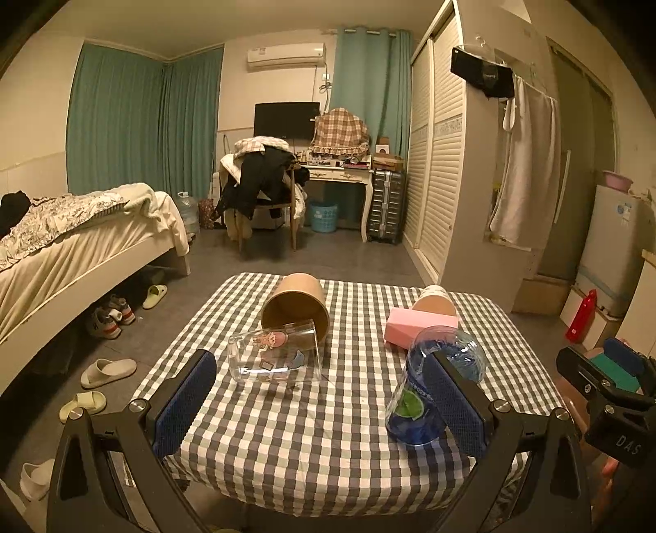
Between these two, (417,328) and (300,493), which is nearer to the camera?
(300,493)

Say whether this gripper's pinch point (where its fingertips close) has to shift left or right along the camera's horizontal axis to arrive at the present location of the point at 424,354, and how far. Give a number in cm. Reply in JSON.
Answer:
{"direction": "right", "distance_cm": 8.3}

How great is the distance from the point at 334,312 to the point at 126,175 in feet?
10.459

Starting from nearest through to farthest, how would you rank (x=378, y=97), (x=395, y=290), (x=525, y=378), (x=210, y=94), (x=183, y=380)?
(x=183, y=380), (x=525, y=378), (x=395, y=290), (x=378, y=97), (x=210, y=94)

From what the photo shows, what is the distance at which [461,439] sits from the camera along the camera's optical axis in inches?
2.56

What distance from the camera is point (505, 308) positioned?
1.319 m

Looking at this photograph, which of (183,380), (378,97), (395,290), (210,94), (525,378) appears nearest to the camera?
(183,380)

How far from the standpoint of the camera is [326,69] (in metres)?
2.054

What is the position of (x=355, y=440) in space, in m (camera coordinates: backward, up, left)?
(-0.208, -0.156, -0.035)

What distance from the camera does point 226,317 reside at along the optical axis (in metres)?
0.375

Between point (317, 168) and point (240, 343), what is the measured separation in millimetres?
2221

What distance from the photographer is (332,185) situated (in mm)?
2543

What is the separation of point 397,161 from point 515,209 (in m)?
1.311

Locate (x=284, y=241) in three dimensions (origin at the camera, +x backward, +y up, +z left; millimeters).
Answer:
(-2306, 357, 324)

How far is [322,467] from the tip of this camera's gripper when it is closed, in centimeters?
14.2

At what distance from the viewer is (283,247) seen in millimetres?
2164

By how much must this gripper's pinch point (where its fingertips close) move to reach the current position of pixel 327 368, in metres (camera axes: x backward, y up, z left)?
(-0.169, -0.075, -0.011)

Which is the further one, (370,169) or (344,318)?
(370,169)

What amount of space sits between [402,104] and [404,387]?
9.250ft

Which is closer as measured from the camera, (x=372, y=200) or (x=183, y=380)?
(x=183, y=380)

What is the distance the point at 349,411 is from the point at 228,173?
6.126 ft

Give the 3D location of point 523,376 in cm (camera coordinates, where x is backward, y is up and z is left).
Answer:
(-26.5, -14.5, -30.6)

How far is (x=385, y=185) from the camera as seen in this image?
214.7 cm

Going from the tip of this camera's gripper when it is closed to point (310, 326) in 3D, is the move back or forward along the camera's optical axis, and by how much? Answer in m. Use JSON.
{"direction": "forward", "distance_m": 0.133}

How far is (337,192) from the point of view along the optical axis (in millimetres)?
2567

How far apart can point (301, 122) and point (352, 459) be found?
2.831m

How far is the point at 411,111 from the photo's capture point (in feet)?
6.831
